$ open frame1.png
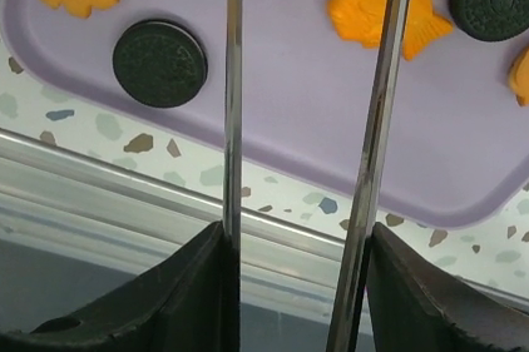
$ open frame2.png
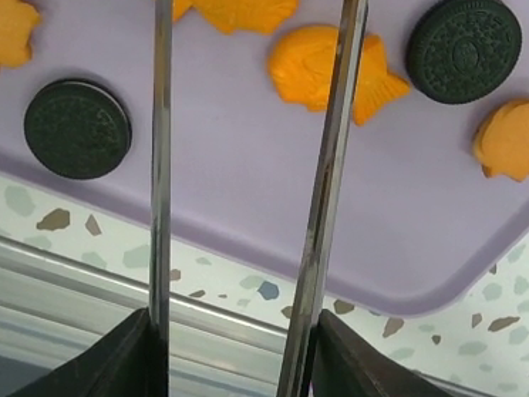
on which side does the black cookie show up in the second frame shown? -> left
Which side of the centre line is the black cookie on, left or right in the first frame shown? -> left
